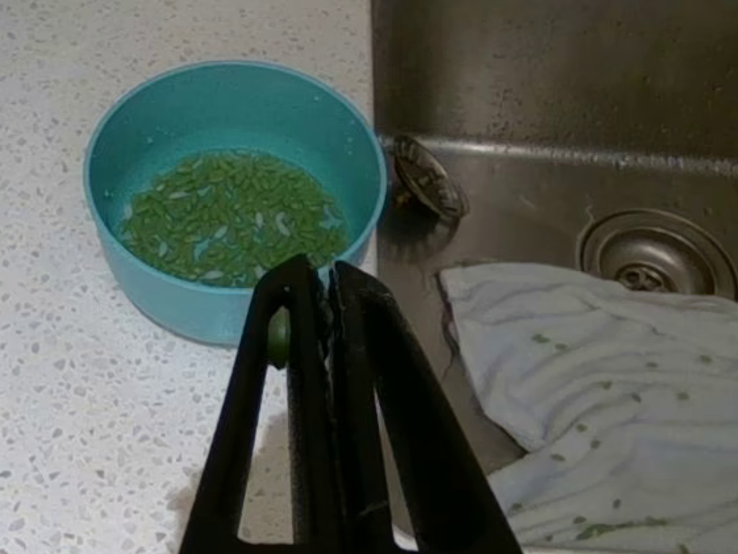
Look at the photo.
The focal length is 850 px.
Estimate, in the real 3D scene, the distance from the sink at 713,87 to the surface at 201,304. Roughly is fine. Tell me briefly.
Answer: Looks like 472 mm.
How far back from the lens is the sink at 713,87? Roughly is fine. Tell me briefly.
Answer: That's 627 mm.
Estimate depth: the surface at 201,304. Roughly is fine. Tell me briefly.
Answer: Around 279 mm.
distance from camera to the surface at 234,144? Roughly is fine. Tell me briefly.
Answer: I'd estimate 335 mm.
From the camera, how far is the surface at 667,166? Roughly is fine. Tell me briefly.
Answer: It's about 676 mm away.
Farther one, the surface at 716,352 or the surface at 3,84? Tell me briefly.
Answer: My answer is the surface at 716,352.
